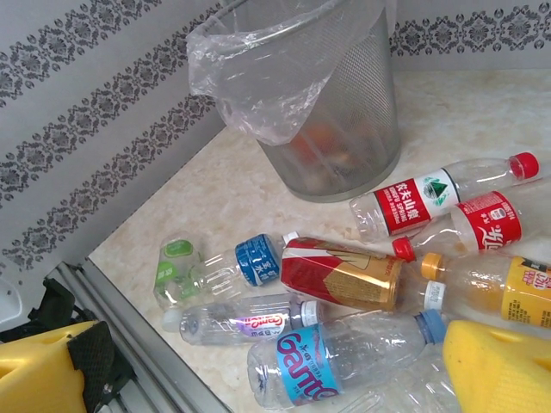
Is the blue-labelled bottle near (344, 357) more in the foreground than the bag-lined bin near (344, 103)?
yes
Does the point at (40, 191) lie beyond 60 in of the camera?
no
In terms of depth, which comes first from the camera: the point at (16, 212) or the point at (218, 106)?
point at (218, 106)
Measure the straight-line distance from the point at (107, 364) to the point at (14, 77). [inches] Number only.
29.2
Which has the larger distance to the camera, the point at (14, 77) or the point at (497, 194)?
point at (14, 77)
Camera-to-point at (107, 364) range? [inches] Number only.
3.6
